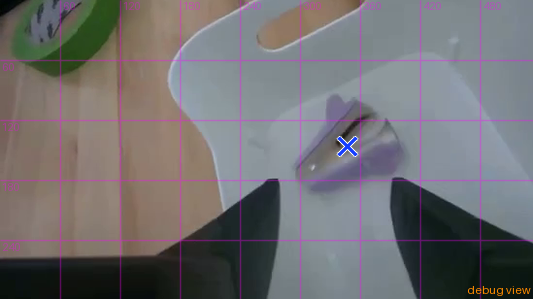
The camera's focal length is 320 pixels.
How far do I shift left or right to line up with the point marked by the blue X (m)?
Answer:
right 0.009 m
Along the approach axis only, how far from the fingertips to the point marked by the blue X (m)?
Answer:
0.059 m
